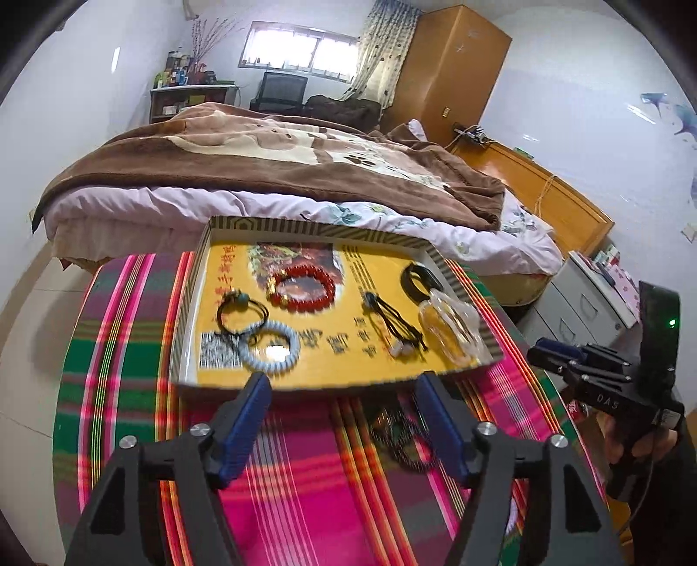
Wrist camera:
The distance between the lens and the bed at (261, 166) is 26.1 in.
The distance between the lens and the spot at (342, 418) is 8.2 in.
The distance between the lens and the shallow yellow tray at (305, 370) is 8.9 in.
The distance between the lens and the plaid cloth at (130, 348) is 7.2 in.
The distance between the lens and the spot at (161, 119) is 57.6 in.
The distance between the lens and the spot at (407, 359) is 10.5 in.
